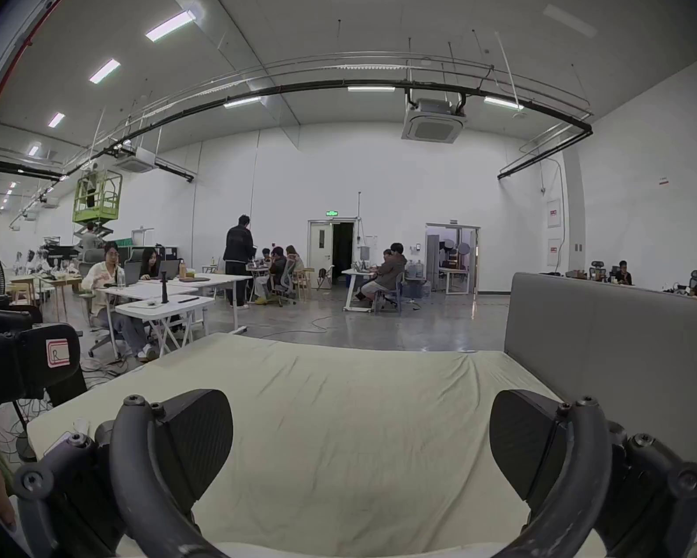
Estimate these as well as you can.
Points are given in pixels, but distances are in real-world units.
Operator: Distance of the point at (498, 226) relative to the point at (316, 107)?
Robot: 21.3 ft
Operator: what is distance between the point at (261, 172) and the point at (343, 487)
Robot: 27.5 ft
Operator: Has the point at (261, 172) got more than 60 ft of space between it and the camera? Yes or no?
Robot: no
